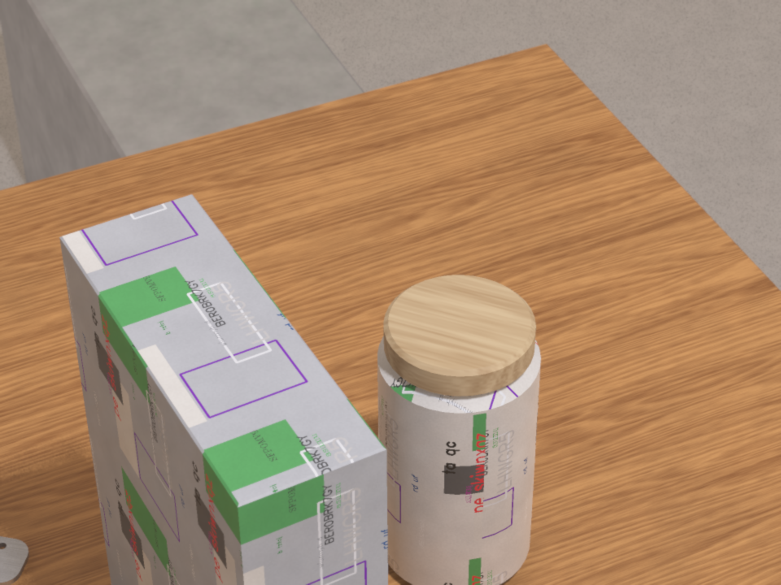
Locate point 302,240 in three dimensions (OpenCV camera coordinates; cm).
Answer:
(-4.9, -2.8, 108.2)

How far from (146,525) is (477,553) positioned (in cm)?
17.0

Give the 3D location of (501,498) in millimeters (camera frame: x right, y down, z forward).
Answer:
(48, 89, 847)

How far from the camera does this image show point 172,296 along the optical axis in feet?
2.322

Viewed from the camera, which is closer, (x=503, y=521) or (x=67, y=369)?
(x=503, y=521)

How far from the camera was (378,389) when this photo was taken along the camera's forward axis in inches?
32.98

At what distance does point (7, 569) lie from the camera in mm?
898

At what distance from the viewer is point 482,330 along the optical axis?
815 millimetres

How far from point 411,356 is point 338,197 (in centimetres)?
32.0

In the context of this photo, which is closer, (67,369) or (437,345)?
(437,345)

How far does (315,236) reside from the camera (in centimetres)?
108.4

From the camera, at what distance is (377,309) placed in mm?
1037

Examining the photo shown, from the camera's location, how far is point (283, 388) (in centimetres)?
67.1

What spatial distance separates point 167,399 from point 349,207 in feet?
1.468

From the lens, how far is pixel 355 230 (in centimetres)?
108.8

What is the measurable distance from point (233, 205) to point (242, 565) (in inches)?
18.90

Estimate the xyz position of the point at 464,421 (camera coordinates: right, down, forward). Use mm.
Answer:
(31, 53, 810)

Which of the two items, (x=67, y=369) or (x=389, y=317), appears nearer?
(x=389, y=317)

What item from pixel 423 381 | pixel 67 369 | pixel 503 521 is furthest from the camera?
pixel 67 369

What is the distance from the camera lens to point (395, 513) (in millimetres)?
865

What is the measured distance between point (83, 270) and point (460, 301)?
0.590 feet

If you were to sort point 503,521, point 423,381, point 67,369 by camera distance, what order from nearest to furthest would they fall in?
point 423,381 → point 503,521 → point 67,369

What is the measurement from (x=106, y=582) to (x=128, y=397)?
204mm
